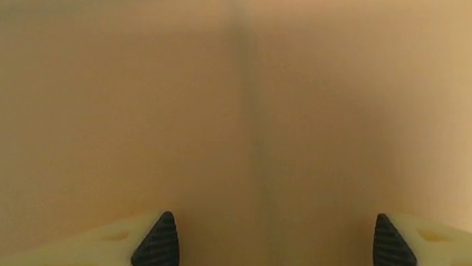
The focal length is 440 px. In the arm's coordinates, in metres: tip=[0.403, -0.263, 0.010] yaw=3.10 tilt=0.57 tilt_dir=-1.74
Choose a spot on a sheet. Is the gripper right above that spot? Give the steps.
Sheet: pixel (360, 25)
Going straight down, the gripper lands at: (275, 232)
Offset right in the picture ≈ 0.020 m
Offset up in the picture ≈ 0.046 m
Picture right, in the arm's axes = (cos(yaw), sin(yaw)) = (cos(3.10), sin(3.10)) = (-0.999, 0.042)
Picture up, in the arm's axes = (-sin(yaw), cos(yaw)) = (-0.042, -0.999)
Move = offset right × picture right + offset up × picture up = 0.020 × (-0.999, 0.042) + 0.046 × (-0.042, -0.999) = (-0.022, -0.045) m
Target = tip + move = (0.403, -0.263) + (-0.022, -0.045) = (0.381, -0.308) m
Distance to move = √((-0.022)² + (-0.045)²) = 0.050 m
Lined up (within 0.02 m)? 0.050 ≥ 0.02, so no
